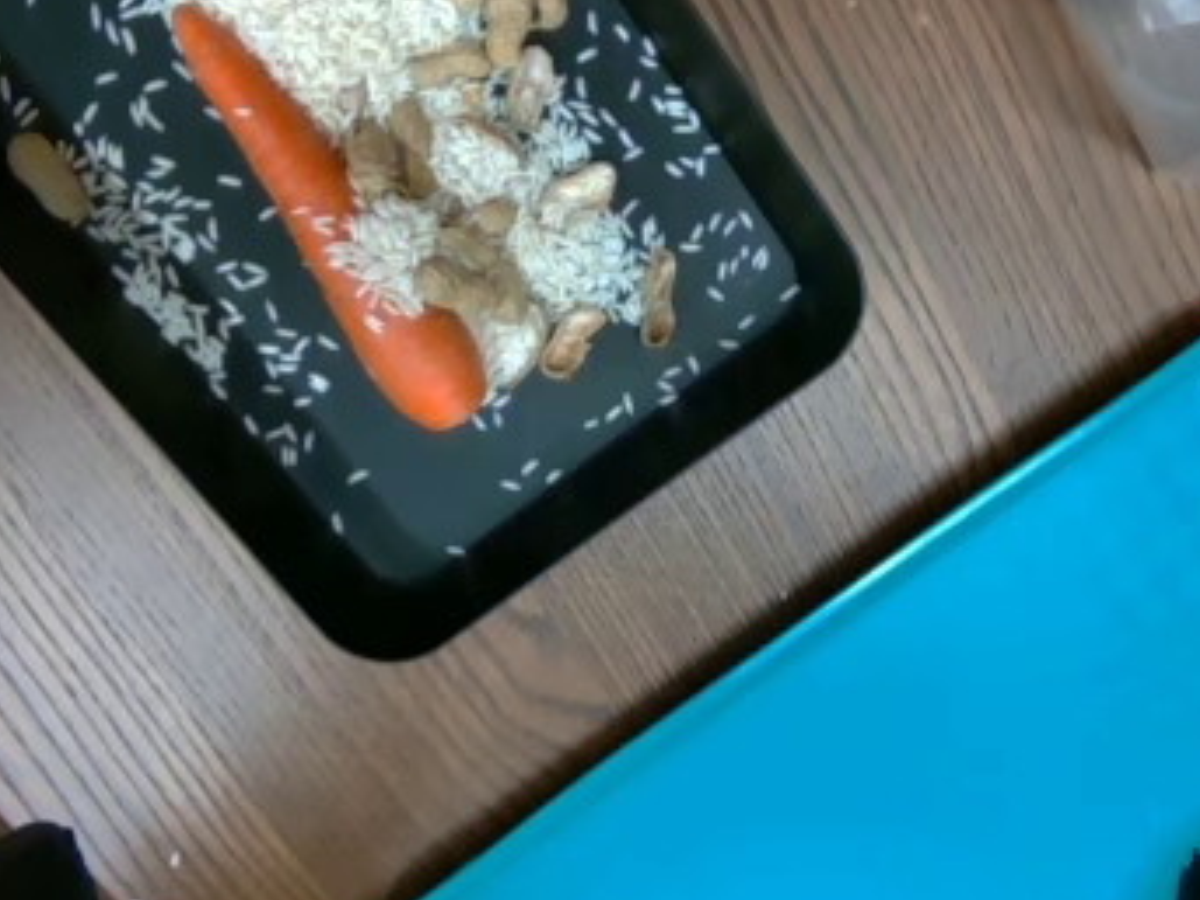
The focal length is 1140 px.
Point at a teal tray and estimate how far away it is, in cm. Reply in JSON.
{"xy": [1198, 653], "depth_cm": 39.9}
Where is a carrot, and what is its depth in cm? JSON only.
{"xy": [418, 355], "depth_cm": 32.3}
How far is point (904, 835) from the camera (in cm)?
40.9
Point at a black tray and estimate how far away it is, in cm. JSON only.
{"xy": [404, 520], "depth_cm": 36.3}
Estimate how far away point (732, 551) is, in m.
0.378
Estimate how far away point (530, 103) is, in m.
0.328
